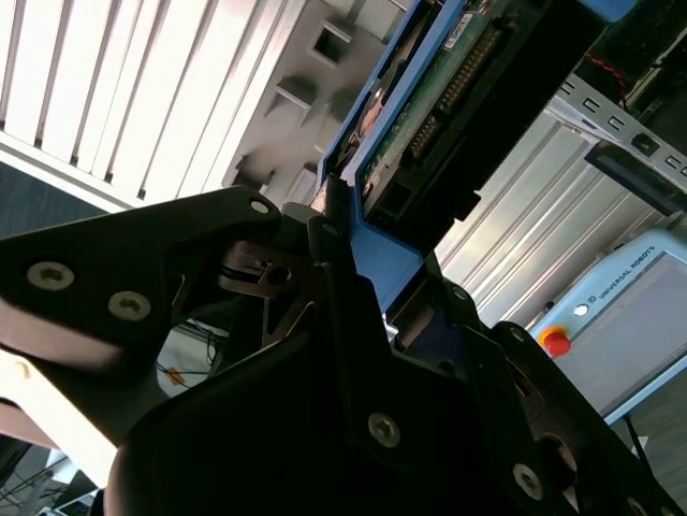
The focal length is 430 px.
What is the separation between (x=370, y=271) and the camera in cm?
13.4

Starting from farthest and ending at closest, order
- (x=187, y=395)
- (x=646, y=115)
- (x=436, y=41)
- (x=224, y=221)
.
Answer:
(x=646, y=115) > (x=436, y=41) > (x=224, y=221) > (x=187, y=395)

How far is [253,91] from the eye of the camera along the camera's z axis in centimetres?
43.3

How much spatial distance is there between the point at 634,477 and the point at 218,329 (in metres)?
1.34

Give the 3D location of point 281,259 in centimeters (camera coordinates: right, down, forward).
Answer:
(-1.5, 0.1, 10.7)

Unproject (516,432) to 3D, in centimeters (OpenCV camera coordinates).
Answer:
(3.3, 3.3, 7.9)

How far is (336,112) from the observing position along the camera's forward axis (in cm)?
42.1

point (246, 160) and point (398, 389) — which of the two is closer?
point (398, 389)

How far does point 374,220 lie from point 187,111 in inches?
15.06

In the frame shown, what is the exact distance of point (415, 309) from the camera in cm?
13.2

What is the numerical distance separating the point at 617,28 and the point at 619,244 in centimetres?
23.1

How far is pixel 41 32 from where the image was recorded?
410 millimetres

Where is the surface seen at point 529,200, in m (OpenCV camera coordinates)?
(0.214, -0.063, 0.483)

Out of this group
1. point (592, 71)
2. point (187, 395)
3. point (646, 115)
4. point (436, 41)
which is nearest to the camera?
point (187, 395)

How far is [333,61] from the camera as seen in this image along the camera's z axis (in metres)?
0.38

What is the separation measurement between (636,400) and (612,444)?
64.7 centimetres

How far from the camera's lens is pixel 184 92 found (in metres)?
0.43

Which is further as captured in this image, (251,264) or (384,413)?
(251,264)

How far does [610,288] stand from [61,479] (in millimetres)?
2337

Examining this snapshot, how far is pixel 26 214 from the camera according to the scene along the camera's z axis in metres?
1.44

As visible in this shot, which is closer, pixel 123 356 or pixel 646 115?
pixel 123 356

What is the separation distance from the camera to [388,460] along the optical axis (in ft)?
0.20

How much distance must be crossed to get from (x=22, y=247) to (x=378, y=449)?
6.6 cm
